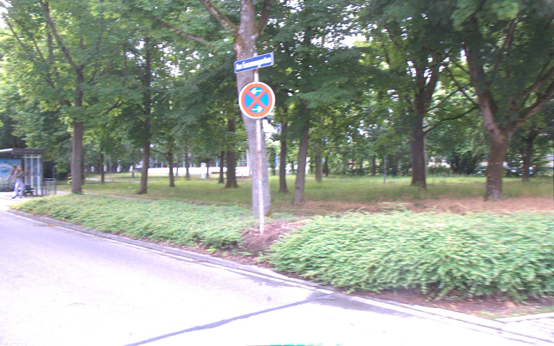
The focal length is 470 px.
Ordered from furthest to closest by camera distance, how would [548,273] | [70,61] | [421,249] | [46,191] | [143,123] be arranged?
[143,123] > [46,191] > [70,61] > [421,249] > [548,273]

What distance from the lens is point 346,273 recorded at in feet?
20.2

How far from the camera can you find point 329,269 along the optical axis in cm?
629

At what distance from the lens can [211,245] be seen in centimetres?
880

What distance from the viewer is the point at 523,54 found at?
41.3ft

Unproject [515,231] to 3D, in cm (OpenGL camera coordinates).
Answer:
(293, -73, -583)

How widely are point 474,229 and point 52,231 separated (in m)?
11.6

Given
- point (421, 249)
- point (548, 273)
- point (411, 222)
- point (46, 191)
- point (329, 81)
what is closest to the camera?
point (548, 273)

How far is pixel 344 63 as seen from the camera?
1377 centimetres

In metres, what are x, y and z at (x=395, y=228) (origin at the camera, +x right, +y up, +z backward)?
(1.52, -0.74, -6.19)

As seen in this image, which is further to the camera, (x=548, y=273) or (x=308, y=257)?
(x=308, y=257)

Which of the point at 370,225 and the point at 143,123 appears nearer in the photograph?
the point at 370,225

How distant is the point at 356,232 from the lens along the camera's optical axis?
6.58 m

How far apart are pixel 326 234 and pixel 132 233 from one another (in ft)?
18.6

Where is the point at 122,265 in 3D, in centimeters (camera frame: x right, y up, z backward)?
(-277, -158, -812)

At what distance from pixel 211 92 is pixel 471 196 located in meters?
9.87

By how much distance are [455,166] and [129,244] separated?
133 ft

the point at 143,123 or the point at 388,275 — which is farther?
the point at 143,123

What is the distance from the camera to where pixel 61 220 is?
14.5 meters

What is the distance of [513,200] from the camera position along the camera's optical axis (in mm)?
14547

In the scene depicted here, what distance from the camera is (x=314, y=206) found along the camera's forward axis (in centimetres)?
1594

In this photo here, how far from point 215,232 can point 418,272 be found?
420 cm

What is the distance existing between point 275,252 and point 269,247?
397 millimetres
